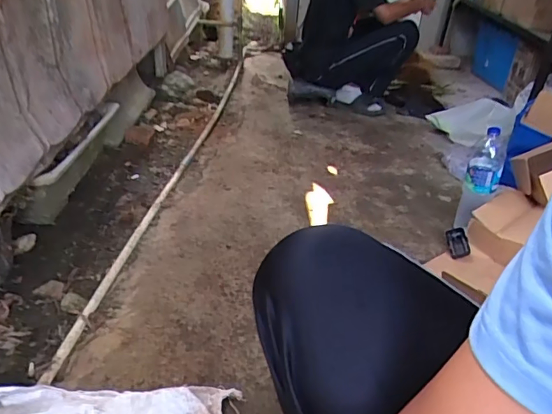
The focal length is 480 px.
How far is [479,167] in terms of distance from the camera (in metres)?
1.183

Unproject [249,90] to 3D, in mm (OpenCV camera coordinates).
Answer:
(-117, -517, 2138)

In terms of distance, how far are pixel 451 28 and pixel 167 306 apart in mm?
2043

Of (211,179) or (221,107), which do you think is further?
(221,107)

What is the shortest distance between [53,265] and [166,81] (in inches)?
42.28

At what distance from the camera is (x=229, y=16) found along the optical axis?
2.614 meters

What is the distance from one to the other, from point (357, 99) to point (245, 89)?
51.5 centimetres

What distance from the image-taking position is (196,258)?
115.5 centimetres

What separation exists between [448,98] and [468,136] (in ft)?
1.960

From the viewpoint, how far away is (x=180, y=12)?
7.357 feet

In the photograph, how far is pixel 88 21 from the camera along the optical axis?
4.025 ft

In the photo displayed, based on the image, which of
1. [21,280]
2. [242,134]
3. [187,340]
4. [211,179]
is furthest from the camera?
[242,134]

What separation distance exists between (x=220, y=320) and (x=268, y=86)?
1449 mm

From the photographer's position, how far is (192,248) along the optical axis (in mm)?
1180

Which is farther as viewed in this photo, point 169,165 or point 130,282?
point 169,165

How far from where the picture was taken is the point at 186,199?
1377 mm

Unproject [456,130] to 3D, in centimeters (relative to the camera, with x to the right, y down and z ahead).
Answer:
(62.2, -26.5, 166.2)

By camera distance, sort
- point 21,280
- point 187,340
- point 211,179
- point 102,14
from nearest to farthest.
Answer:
point 187,340, point 21,280, point 102,14, point 211,179

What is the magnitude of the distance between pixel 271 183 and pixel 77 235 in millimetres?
560

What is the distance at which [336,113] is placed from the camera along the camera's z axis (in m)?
1.906

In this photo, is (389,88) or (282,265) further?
(389,88)

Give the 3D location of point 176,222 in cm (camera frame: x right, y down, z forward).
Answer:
(-26.2, 4.1, 127.3)

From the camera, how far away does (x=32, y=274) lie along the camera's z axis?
3.479 feet
